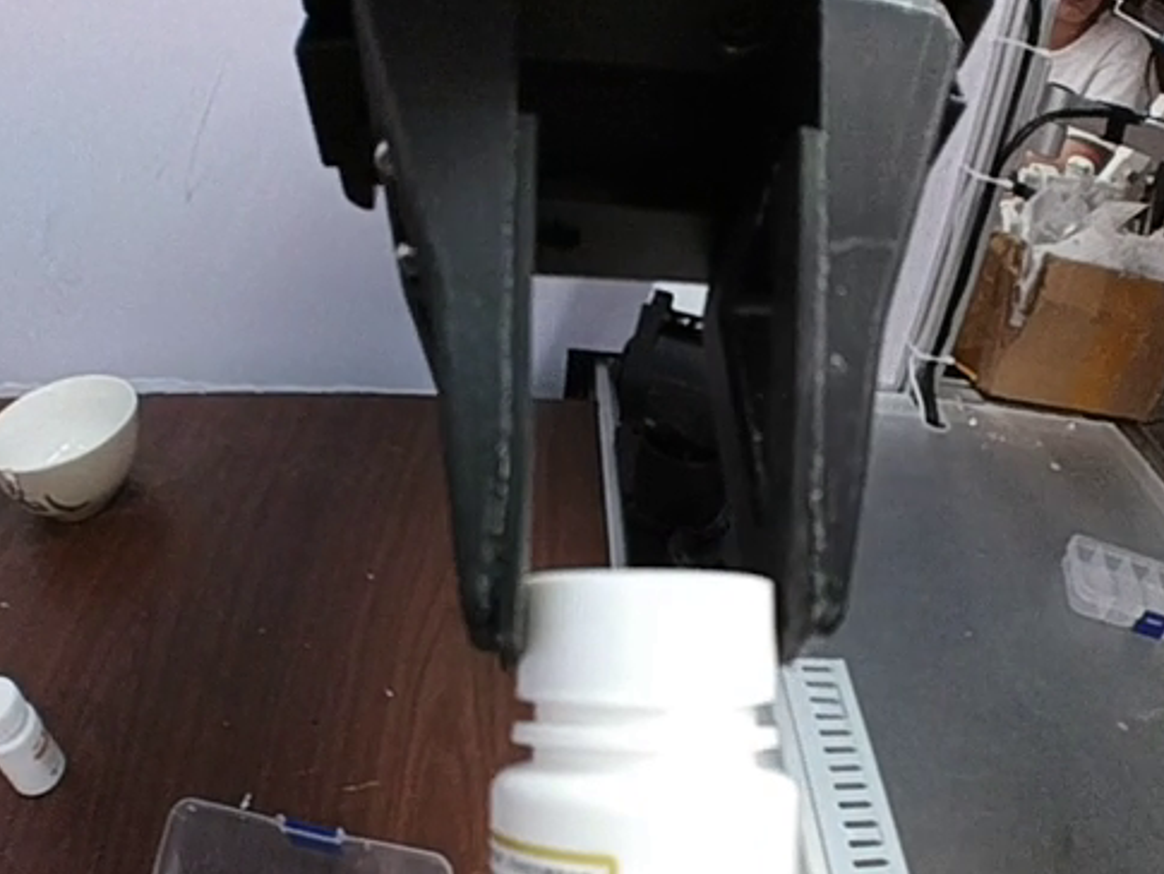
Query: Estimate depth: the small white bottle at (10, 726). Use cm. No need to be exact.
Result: roughly 29 centimetres
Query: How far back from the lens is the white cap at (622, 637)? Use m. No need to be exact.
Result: roughly 0.07 metres
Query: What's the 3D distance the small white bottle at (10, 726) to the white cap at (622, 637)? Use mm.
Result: roughly 363 millimetres
